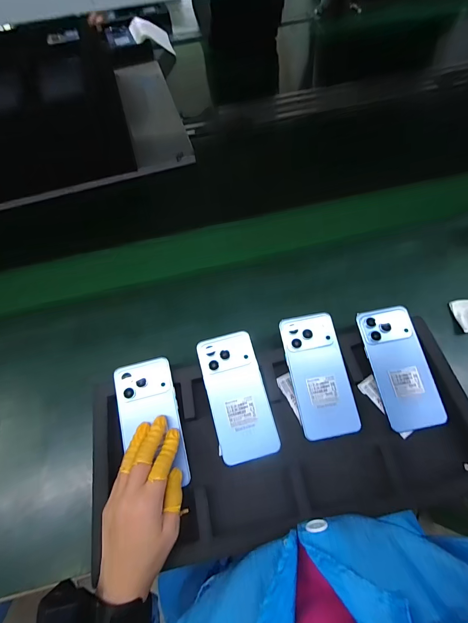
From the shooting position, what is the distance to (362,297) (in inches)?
19.92

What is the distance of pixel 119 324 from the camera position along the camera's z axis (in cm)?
49.3

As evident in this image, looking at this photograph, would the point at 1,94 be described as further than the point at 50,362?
Yes

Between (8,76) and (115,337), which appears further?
(8,76)

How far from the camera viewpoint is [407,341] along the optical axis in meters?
0.414

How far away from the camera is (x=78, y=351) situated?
17.91 inches

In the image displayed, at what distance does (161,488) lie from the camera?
320 mm

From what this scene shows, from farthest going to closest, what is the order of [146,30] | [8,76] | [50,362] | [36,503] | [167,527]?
[146,30] > [8,76] > [50,362] > [36,503] > [167,527]

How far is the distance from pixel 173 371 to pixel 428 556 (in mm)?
313

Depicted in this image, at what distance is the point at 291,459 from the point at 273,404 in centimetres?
6.8

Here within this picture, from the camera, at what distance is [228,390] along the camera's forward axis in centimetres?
39.8

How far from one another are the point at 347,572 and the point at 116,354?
1.260 feet

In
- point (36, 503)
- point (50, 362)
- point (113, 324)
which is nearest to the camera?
point (36, 503)

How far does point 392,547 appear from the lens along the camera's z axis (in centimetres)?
23.7

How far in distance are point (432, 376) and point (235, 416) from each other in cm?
26.9

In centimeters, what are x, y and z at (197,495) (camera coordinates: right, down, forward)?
(-4.3, 21.8, 34.9)

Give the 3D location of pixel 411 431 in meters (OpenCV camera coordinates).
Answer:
(0.228, 0.155, 0.381)

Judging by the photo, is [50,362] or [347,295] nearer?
[50,362]

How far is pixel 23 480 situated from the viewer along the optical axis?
1.262ft

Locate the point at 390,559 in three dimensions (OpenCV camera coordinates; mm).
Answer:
(120, 189, 226)

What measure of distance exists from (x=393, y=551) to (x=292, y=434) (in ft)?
0.538

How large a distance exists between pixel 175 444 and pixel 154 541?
94 mm

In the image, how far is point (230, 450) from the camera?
1.234 ft
